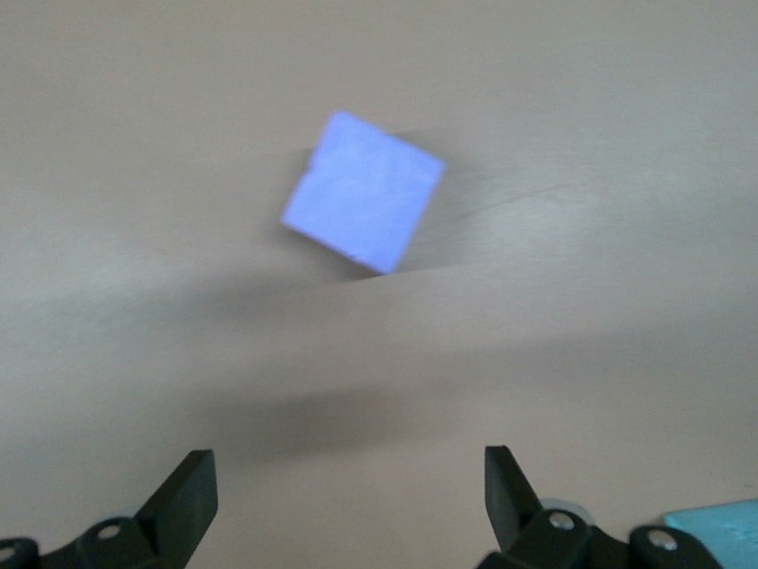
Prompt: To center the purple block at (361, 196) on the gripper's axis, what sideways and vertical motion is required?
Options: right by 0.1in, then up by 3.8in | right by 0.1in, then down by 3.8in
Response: right by 0.1in, then up by 3.8in

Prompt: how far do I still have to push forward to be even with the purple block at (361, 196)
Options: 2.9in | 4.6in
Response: 2.9in

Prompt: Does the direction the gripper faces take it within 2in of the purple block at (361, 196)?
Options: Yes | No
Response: No

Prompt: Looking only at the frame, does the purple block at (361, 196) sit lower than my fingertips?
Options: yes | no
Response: no

